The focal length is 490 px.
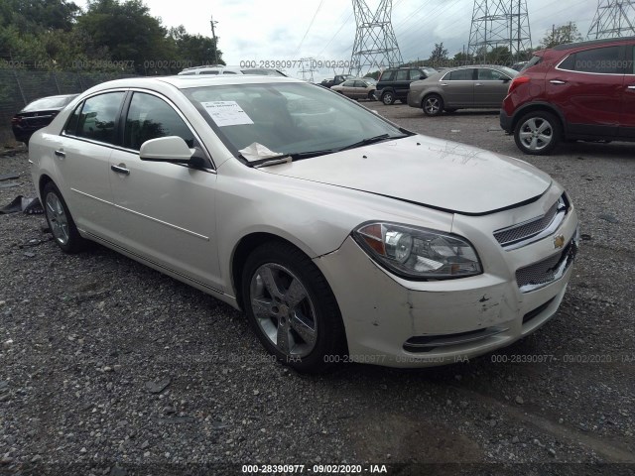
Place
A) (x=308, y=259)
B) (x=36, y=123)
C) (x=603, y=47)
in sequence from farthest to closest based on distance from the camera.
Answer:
1. (x=36, y=123)
2. (x=603, y=47)
3. (x=308, y=259)

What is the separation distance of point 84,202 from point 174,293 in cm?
112

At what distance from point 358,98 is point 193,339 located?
26.1m

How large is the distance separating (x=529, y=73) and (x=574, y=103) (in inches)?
37.2

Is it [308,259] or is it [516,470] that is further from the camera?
[308,259]

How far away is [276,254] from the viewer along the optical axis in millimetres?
2543

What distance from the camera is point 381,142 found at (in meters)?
3.36

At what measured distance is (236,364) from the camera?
2.89 meters

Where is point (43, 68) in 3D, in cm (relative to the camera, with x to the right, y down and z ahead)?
(-1119, -690, 2006)

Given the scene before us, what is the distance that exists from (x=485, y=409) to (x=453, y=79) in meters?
14.7

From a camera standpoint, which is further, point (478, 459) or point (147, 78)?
point (147, 78)

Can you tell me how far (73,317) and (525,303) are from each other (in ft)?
9.87

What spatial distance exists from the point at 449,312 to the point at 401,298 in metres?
0.22

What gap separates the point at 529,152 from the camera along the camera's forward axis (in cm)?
827

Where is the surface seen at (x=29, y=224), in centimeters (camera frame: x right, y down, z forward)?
(-347, -16, 592)

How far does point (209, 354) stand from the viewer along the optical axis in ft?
9.88

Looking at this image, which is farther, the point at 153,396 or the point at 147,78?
the point at 147,78

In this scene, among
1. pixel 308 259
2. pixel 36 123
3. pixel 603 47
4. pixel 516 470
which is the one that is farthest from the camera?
pixel 36 123

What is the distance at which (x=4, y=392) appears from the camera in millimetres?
2764

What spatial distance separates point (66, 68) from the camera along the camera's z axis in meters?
25.5

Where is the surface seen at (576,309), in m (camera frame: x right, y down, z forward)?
(1.71, 0.47, 3.24)

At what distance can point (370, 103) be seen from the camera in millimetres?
26141

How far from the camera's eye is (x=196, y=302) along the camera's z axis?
3.67 meters
